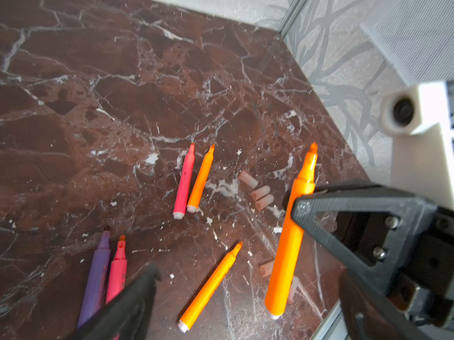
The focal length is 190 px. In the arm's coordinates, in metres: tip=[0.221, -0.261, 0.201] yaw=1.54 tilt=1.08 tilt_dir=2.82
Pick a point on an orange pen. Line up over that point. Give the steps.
Orange pen: pixel (304, 185)
Spot straight below the gripper: (171, 291)
Gap right in the image: about 0.042 m
Gap up in the image: about 0.056 m
Image right, in the arm's axes = (cos(yaw), sin(yaw)) = (cos(1.54), sin(1.54)) = (0.031, 1.000)
Image up, in the arm's axes = (-sin(yaw), cos(yaw)) = (-1.000, 0.031)
Move = gap right * image right + gap up * image up = 0.042 * (0.031, 1.000) + 0.056 * (-1.000, 0.031) = (-0.055, 0.044) m
New position = tip + move = (0.221, -0.261) + (-0.055, 0.044) = (0.166, -0.217) m
Length of the move = sqrt((-0.055)^2 + 0.044^2) = 0.070 m
Lined up already (within 0.02 m)? 0.070 >= 0.02, so no
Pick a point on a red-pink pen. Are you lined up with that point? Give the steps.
Red-pink pen: pixel (117, 277)
Spot straight below the gripper: (171, 291)
Gap right in the image: about -0.061 m
Gap up in the image: about 0.012 m
Image right, in the arm's axes = (cos(yaw), sin(yaw)) = (cos(1.54), sin(1.54)) = (0.031, 1.000)
Image up, in the arm's axes = (-sin(yaw), cos(yaw)) = (-1.000, 0.031)
Move = gap right * image right + gap up * image up = -0.061 * (0.031, 1.000) + 0.012 * (-1.000, 0.031) = (-0.014, -0.061) m
New position = tip + move = (0.221, -0.261) + (-0.014, -0.061) = (0.207, -0.322) m
Length of the move = sqrt((-0.014)^2 + (-0.061)^2) = 0.063 m
Lined up (within 0.02 m)? 0.063 >= 0.02, so no
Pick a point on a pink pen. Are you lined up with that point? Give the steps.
Pink pen: pixel (182, 197)
Spot straight below the gripper: (171, 291)
Gap right in the image: about -0.008 m, ignoring height (the point only appears right of the landing spot because of the viewpoint)
Gap up in the image: about 0.110 m
Image right, in the arm's axes = (cos(yaw), sin(yaw)) = (cos(1.54), sin(1.54)) = (0.031, 1.000)
Image up, in the arm's axes = (-sin(yaw), cos(yaw)) = (-1.000, 0.031)
Move = gap right * image right + gap up * image up = -0.008 * (0.031, 1.000) + 0.110 * (-1.000, 0.031) = (-0.110, -0.005) m
New position = tip + move = (0.221, -0.261) + (-0.110, -0.005) = (0.111, -0.266) m
Length of the move = sqrt((-0.110)^2 + (-0.005)^2) = 0.110 m
Lined up (within 0.02 m)? 0.110 >= 0.02, so no
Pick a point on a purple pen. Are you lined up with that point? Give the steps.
Purple pen: pixel (92, 303)
Spot straight below the gripper: (171, 291)
Gap right in the image: about -0.076 m
Gap up in the image: about -0.010 m
Image right, in the arm's axes = (cos(yaw), sin(yaw)) = (cos(1.54), sin(1.54)) = (0.031, 1.000)
Image up, in the arm's axes = (-sin(yaw), cos(yaw)) = (-1.000, 0.031)
Move = gap right * image right + gap up * image up = -0.076 * (0.031, 1.000) + (-0.010) * (-1.000, 0.031) = (0.008, -0.076) m
New position = tip + move = (0.221, -0.261) + (0.008, -0.076) = (0.229, -0.337) m
Length of the move = sqrt(0.008^2 + (-0.076)^2) = 0.076 m
Lined up (within 0.02 m)? 0.076 >= 0.02, so no
